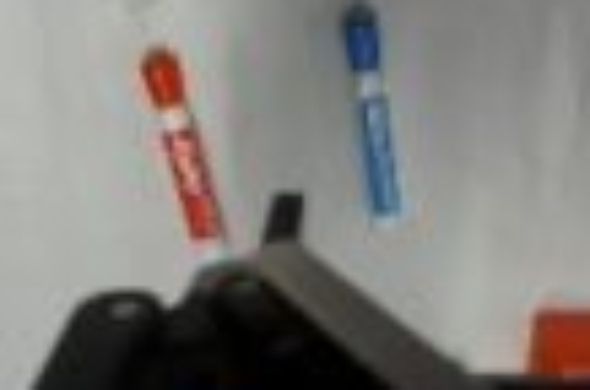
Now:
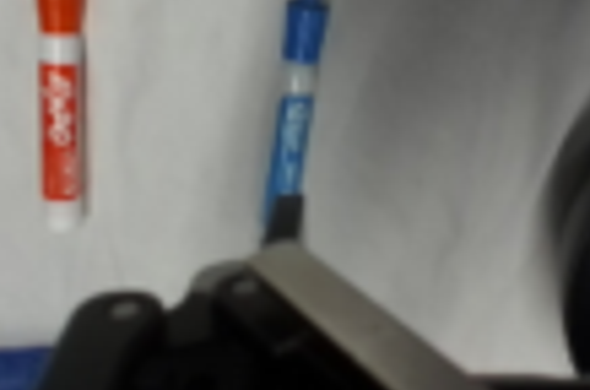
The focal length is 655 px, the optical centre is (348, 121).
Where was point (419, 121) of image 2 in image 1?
[476, 88]
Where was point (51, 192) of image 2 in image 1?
[198, 233]
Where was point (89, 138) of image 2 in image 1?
[214, 181]
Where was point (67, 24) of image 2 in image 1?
[175, 97]
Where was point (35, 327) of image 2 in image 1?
hidden
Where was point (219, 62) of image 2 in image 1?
[300, 90]
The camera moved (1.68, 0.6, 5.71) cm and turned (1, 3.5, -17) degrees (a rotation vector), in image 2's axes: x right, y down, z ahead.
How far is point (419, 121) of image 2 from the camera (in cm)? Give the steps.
Match in image 1: (476, 88)
Lens distortion: small
Corrected for the turn = (476, 88) rotated by (-1, -3.5, 17) degrees = (438, 132)
Shift in x = 438 - 419 = 19 px
Pixels from centre = 438 - 348 = 90 px
Depth = (focal length × move right - pixels from centre × move ahead) / shift = (655 × 1.68 - 90 × 5.71) / 19 = (1100.4 - 513.9) / 19 = 586.5 / 19 = 30.9 cm
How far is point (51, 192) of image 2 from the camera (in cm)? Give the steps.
Match in image 1: (198, 233)
Lens distortion: small
Corrected for the turn = (198, 233) rotated by (-1, -3.5, 17) degrees = (127, 191)
Shift in x = 127 - 51 = 76 px
Pixels from centre = 127 - 348 = -221 px
Depth = (focal length × move right - pixels from centre × move ahead) / shift = (655 × 1.68 - (-221) × 5.71) / 76 = (1100.4 - (-1261.91)) / 76 = 2362.31 / 76 = 31.1 cm
